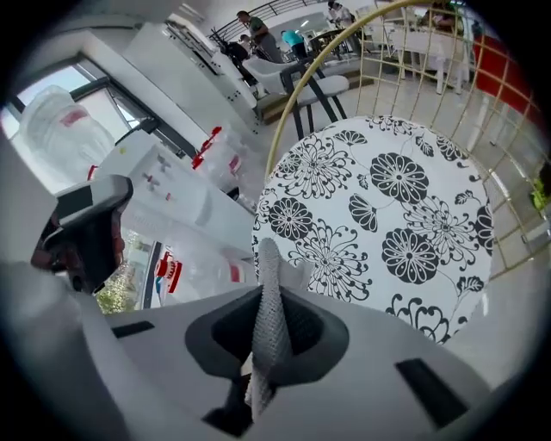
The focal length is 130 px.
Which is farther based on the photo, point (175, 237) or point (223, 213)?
point (223, 213)

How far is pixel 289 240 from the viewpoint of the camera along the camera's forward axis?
23.4cm

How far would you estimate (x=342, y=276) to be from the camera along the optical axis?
16.6 cm

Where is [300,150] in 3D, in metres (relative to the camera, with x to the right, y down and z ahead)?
(0.063, -0.162, 0.263)

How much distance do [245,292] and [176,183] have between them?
57.1cm

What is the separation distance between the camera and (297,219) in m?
0.243

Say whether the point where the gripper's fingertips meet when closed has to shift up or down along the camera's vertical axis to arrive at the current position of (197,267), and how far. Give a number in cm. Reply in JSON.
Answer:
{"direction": "down", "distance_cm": 12.0}

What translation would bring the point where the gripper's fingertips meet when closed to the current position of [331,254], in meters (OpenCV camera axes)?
(0.099, -0.003, 0.085)

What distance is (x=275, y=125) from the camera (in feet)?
5.046

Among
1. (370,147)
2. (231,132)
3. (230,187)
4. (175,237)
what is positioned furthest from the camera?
(231,132)

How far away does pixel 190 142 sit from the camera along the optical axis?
1212 millimetres

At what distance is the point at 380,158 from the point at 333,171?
0.303 feet

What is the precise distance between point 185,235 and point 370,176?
2.081ft

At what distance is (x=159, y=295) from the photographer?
33.4 centimetres

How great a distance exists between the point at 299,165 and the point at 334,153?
78 mm

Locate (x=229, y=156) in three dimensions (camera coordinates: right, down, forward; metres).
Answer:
(-0.379, -0.589, 1.041)

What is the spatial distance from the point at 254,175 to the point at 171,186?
2.834 ft

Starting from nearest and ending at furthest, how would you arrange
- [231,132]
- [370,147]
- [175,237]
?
1. [370,147]
2. [175,237]
3. [231,132]

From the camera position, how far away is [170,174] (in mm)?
433

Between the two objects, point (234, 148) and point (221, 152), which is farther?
point (234, 148)

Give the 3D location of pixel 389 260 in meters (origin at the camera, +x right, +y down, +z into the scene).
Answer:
(0.161, 0.051, 0.139)

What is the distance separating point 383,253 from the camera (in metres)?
0.147

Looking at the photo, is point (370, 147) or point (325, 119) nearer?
point (370, 147)

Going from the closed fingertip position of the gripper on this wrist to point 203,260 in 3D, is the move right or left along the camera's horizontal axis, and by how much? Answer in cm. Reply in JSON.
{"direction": "left", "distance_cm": 27.7}

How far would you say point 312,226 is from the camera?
0.744ft

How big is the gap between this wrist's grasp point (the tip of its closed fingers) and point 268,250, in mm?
30

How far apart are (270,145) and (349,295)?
4.967ft
